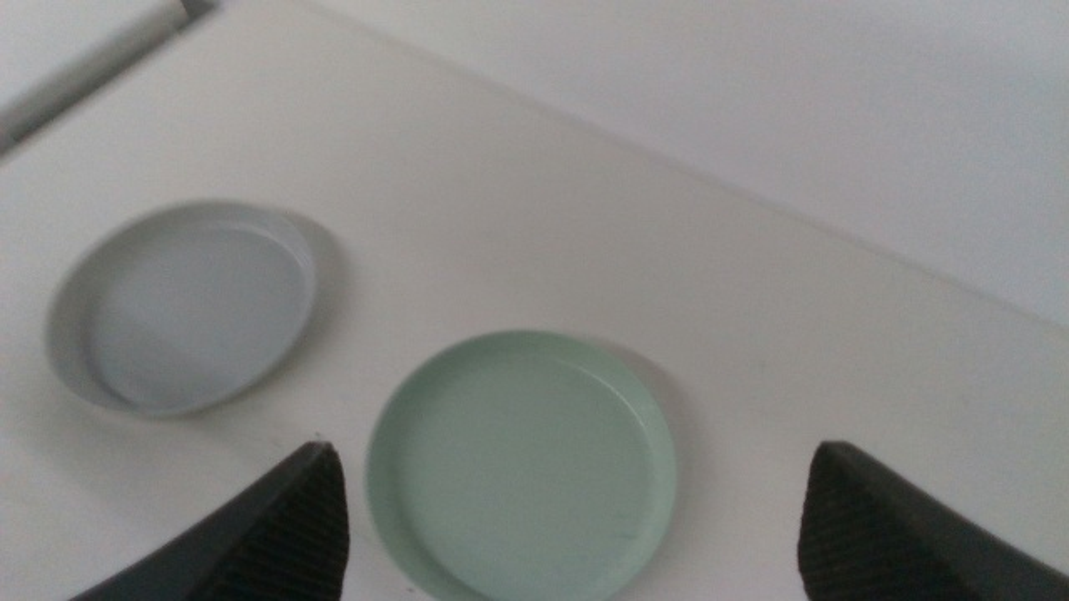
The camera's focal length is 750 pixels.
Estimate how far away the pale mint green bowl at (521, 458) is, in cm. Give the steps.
Physical span ≈ 18.7 cm
Edge pixels: (368, 465), (675, 465)
Apparent span = 675 − 368 = 307 px
Distance from the camera = focal length × physical span / apparent span = 750 × 18.7 / 307 = 45.7 cm
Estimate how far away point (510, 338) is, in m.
0.52
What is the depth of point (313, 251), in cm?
58.1
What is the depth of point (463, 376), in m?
0.51
